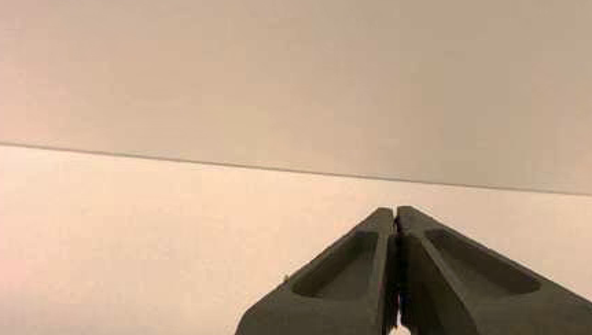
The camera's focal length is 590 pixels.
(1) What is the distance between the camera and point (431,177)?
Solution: about 64.8 cm
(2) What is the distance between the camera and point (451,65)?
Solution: about 55.8 cm
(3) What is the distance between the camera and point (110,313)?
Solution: about 57.0 cm
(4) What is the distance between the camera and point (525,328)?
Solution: about 7.7 cm
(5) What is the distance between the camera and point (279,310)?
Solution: about 8.7 cm
